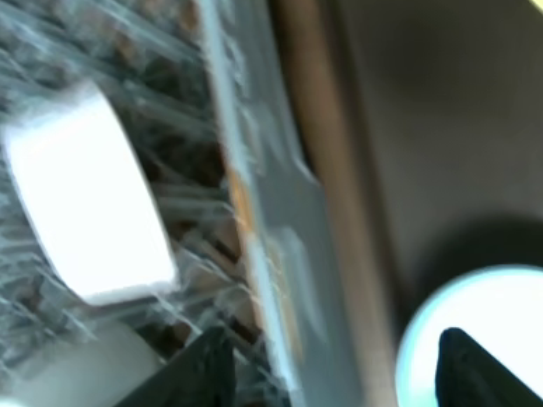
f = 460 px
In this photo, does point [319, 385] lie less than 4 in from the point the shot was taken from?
no

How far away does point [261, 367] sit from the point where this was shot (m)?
0.291

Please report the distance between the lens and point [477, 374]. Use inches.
2.7

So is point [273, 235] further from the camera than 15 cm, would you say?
yes

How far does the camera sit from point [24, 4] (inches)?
14.1

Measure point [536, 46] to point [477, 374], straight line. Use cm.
24.5

